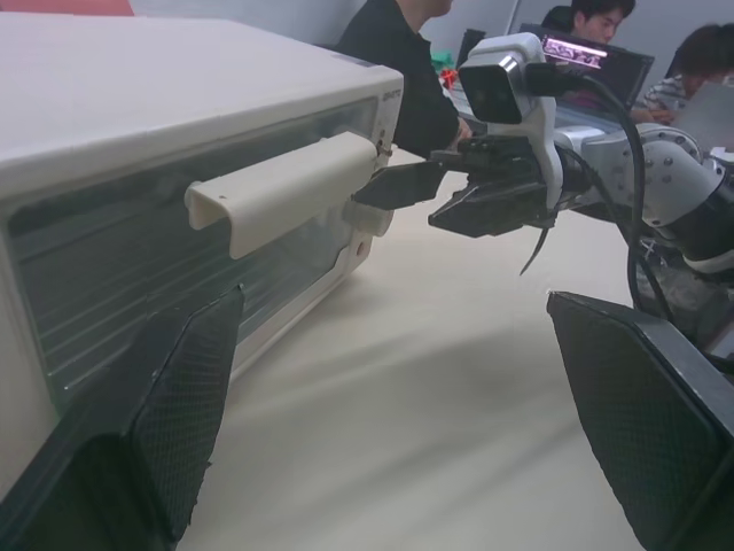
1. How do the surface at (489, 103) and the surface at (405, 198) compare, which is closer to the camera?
The surface at (489, 103).
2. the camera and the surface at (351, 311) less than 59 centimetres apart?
Yes.
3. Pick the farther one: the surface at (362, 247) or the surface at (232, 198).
The surface at (362, 247).
